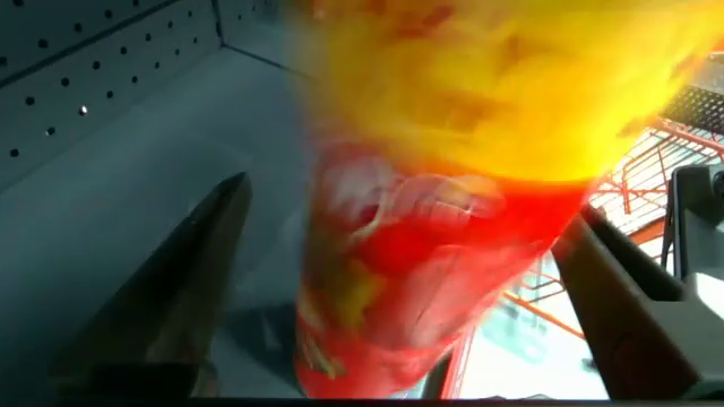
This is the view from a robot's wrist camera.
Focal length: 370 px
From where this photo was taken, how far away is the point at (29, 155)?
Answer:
The depth is 9.4 inches.
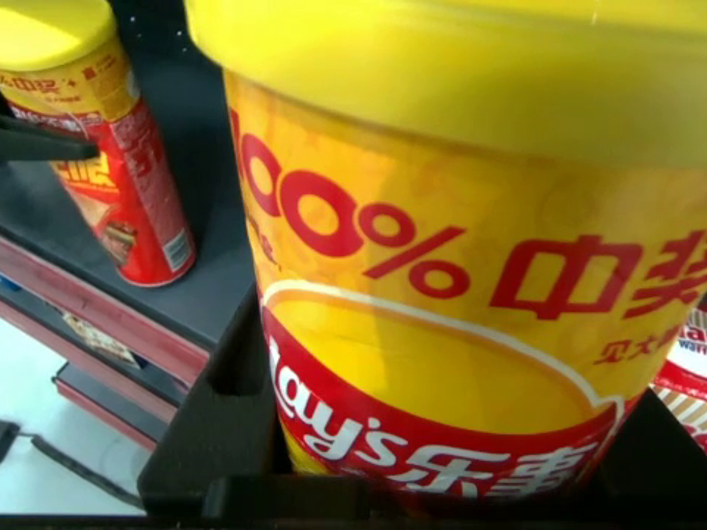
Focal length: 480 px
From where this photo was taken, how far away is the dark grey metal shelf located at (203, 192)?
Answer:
The depth is 19.8 inches.
